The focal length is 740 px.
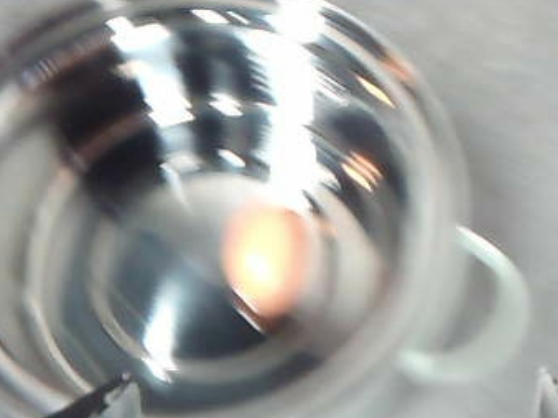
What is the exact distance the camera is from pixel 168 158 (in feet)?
1.368

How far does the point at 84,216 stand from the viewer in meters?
0.413

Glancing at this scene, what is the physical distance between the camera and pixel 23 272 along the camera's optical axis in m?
0.378

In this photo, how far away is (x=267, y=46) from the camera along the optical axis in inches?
14.01

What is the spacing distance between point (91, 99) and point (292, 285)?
139 millimetres

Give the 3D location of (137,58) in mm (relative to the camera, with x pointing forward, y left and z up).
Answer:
(371, 67, 72)

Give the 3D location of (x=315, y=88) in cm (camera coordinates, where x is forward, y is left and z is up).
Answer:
(36.1, -1.8, 5.8)

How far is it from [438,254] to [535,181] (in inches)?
7.28

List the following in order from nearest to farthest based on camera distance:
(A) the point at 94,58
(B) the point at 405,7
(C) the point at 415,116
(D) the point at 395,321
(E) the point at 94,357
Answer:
(D) the point at 395,321
(C) the point at 415,116
(A) the point at 94,58
(E) the point at 94,357
(B) the point at 405,7

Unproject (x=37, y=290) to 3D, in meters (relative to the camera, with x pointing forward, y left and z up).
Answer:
(0.384, 0.120, -0.041)

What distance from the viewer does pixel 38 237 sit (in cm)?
39.2

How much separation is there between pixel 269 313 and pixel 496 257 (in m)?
0.135

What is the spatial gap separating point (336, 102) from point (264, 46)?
1.68 inches

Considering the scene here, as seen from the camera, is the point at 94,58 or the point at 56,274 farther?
the point at 56,274

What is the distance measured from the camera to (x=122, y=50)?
36.7 centimetres

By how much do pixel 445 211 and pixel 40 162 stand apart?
199 mm

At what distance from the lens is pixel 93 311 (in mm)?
407

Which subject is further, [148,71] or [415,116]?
[148,71]

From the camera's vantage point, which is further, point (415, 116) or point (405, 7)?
point (405, 7)

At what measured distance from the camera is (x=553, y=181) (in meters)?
0.467

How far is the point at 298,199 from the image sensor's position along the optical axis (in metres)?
0.418

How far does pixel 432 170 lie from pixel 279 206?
117 mm

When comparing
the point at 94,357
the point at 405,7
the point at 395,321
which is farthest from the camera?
the point at 405,7
